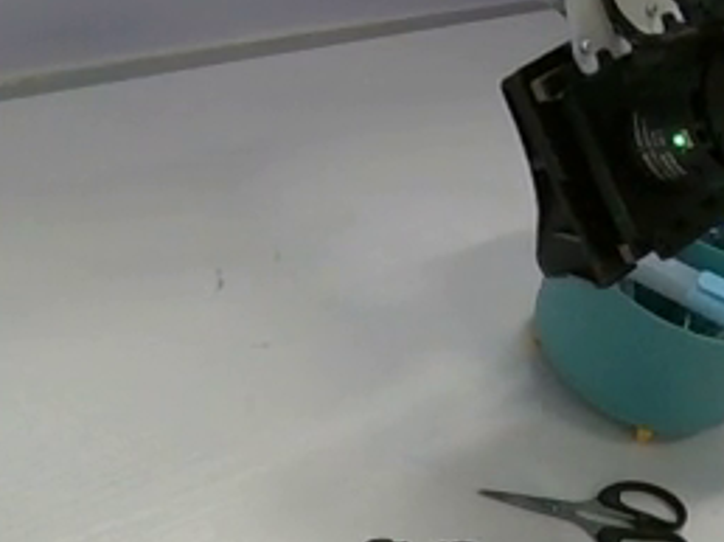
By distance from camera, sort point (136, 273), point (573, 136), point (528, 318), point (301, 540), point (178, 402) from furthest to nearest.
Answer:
point (528, 318) > point (136, 273) > point (178, 402) > point (301, 540) > point (573, 136)

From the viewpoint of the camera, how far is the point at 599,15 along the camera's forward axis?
0.456 metres

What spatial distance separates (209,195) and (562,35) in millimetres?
401

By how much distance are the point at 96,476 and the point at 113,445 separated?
0.066 feet

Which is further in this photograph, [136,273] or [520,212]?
[520,212]

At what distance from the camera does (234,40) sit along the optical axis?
2.789 ft

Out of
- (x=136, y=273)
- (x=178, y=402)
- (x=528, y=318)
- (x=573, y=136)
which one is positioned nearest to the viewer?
(x=573, y=136)

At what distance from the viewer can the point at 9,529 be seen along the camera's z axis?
1.609 ft

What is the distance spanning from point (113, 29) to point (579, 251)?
16.38 inches

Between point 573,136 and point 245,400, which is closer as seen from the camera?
point 573,136

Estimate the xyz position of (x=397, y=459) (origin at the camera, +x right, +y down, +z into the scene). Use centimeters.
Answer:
(1.9, 9.9, 57.0)

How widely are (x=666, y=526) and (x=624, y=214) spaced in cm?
20.2

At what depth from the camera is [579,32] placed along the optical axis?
0.456 meters

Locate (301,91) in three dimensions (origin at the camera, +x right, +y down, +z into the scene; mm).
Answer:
(-40, -123, 803)

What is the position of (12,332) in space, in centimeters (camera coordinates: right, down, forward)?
(-17.7, 3.3, 57.8)

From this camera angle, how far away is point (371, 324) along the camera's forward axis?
64.3cm

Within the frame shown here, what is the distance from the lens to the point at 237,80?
2.607 feet

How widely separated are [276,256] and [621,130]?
0.888ft

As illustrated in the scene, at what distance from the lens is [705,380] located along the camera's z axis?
58.6cm

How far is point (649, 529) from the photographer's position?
1.858 ft

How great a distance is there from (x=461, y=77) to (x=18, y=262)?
1.290ft

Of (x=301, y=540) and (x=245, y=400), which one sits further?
(x=245, y=400)

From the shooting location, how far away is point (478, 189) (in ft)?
2.514
